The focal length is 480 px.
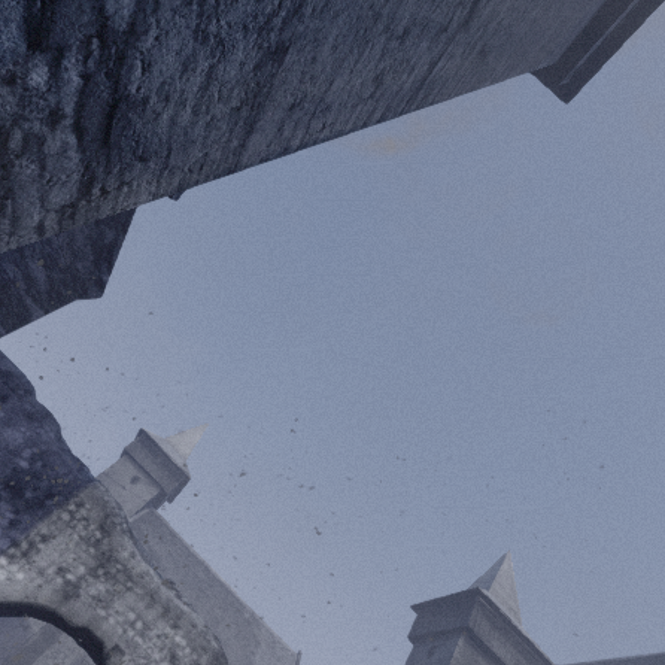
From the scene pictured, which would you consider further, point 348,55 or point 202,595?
point 202,595

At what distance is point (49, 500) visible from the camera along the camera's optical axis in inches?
231

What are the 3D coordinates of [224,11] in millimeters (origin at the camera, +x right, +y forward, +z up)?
(-412, 1823, 1173)

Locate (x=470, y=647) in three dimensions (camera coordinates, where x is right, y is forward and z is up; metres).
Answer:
(5.35, 18.52, -12.53)

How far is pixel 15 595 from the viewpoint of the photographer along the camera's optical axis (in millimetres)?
5027

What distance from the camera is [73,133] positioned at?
5.33 feet

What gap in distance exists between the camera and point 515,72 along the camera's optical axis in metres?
7.35

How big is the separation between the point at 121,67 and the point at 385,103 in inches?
107

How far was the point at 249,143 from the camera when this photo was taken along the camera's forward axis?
105 inches

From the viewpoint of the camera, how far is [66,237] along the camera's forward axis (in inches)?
196

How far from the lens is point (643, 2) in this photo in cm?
1024

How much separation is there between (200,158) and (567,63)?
393 inches

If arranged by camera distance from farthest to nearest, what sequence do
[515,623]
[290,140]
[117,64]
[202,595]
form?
1. [202,595]
2. [515,623]
3. [290,140]
4. [117,64]

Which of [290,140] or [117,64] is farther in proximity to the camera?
[290,140]

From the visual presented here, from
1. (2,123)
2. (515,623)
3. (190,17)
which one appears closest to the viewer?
(2,123)

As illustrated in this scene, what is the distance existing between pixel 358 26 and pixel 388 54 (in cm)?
65

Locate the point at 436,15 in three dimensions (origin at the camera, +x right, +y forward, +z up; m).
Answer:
(0.67, 3.49, 2.13)

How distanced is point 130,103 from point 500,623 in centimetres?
2319

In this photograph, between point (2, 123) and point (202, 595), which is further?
point (202, 595)

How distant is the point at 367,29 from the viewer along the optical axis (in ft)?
9.28

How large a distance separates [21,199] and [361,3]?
1.96 meters

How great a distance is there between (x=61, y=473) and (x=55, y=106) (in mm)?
6095

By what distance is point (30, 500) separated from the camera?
5.74 m
